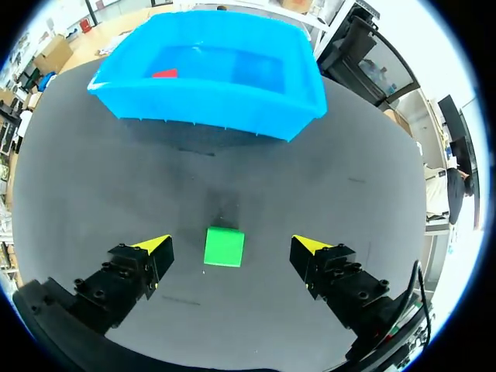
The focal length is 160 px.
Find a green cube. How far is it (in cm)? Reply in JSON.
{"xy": [223, 246], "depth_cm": 11.8}
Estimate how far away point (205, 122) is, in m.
0.160
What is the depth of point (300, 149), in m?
0.174
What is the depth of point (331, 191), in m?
0.170
